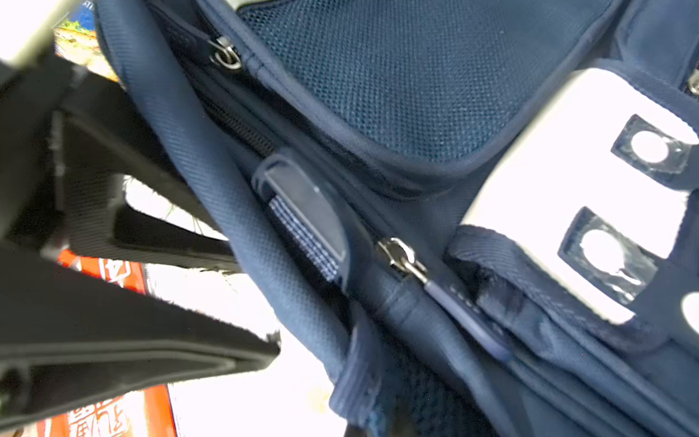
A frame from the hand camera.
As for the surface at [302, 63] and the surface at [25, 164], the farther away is the surface at [302, 63].
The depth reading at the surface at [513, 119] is 13.0 cm.
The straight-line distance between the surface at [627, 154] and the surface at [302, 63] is 12.3 cm.
